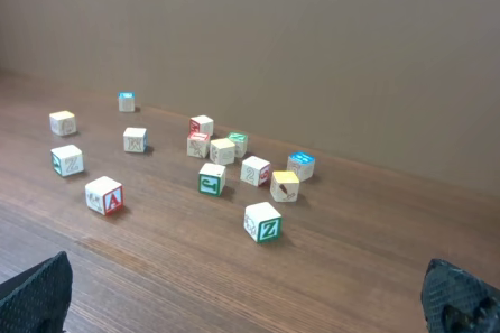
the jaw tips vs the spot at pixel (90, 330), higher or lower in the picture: higher
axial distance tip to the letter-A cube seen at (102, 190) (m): 0.282
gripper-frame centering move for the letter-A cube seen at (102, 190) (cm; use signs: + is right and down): [-16.8, 15.1]
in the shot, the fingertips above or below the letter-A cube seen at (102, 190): below
